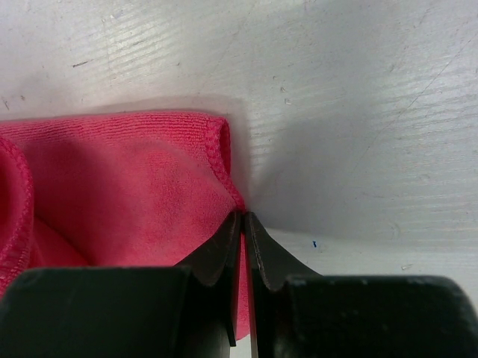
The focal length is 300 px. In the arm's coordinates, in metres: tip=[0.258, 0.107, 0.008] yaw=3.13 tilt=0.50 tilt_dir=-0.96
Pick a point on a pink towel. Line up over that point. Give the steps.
Pink towel: at (133, 189)
Spot straight below the gripper: (243, 217)
Gap right in the picture: about -0.057 m
Gap up in the picture: about 0.011 m
Picture right, in the arm's axes = (cos(yaw), sin(yaw)) = (cos(3.13), sin(3.13)) = (-1.000, 0.012)
Picture up, in the arm's axes = (-sin(yaw), cos(yaw)) = (-0.012, -1.000)
Move = gap right * picture right + gap up * picture up = -0.057 * (-1.000, 0.012) + 0.011 * (-0.012, -1.000) = (0.057, -0.012) m
New position = tip + move = (0.258, 0.107) + (0.057, -0.012) = (0.315, 0.095) m
Length of the move = sqrt(0.057^2 + (-0.012)^2) = 0.058 m
Lined up already (within 0.02 m)? 0.058 >= 0.02, so no
